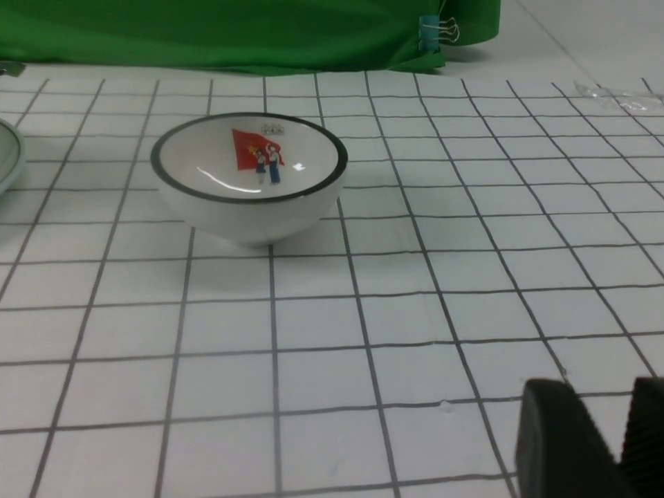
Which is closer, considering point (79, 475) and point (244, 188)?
point (79, 475)

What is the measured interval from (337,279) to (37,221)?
0.192 metres

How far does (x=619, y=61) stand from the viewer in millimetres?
727

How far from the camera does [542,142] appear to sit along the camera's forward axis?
53.4 cm

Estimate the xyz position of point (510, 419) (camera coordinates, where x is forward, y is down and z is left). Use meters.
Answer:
(0.289, 0.080, -0.083)

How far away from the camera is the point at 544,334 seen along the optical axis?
0.337 m

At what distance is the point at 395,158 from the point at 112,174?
0.691 ft

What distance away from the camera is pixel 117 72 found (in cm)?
61.0

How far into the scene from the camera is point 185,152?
15.82 inches

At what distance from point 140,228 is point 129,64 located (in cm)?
27.8

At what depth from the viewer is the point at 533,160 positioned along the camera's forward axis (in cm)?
50.6

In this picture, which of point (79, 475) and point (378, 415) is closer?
point (79, 475)

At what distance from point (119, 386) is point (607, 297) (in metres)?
0.273

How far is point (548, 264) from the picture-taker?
0.390m

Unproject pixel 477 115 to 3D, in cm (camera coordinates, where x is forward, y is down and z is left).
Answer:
(57.6, -12.3, -13.5)

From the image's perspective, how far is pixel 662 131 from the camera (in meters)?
0.567

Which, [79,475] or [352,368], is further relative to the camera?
[352,368]

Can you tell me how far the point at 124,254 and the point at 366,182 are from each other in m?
0.178

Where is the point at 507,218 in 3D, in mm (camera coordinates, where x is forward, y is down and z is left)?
(433, -22, -123)

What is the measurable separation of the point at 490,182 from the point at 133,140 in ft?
0.908

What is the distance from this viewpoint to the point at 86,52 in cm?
60.9

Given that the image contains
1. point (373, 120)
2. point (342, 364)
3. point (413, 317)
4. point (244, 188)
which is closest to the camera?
point (342, 364)

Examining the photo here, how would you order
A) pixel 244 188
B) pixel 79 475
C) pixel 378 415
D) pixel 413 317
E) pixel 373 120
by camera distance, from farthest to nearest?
pixel 373 120, pixel 244 188, pixel 413 317, pixel 378 415, pixel 79 475
